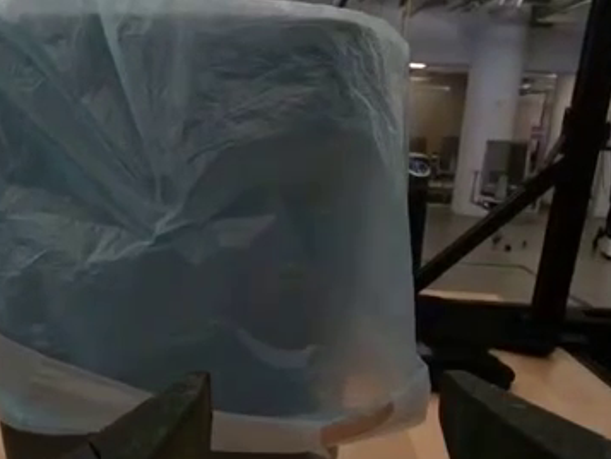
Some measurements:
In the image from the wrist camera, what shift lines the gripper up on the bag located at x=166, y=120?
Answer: Left: 54 millimetres; up: 48 millimetres
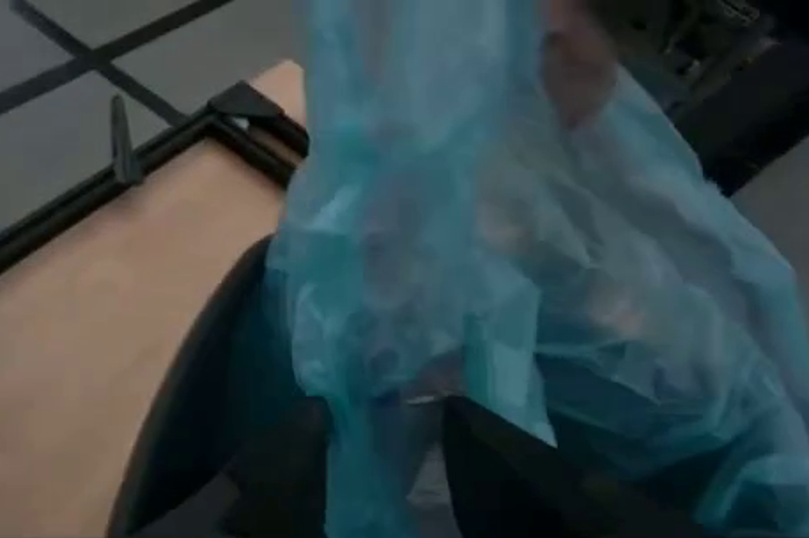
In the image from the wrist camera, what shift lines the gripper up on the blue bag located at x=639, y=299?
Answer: Right: 57 millimetres; up: 17 millimetres
